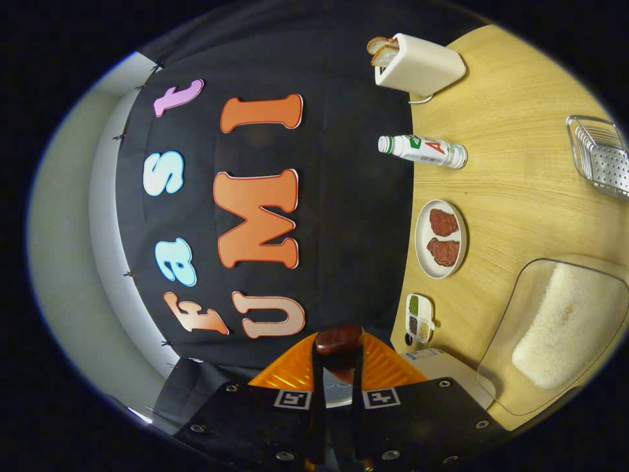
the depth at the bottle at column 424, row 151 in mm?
325 millimetres.
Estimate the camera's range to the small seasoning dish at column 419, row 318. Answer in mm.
533 millimetres.
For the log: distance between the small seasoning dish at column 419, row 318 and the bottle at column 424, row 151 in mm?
528 millimetres.
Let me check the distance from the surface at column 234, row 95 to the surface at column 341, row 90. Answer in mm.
393 millimetres.
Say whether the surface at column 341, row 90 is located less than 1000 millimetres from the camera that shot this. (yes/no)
Yes.
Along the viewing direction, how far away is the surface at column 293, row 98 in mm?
576 millimetres.
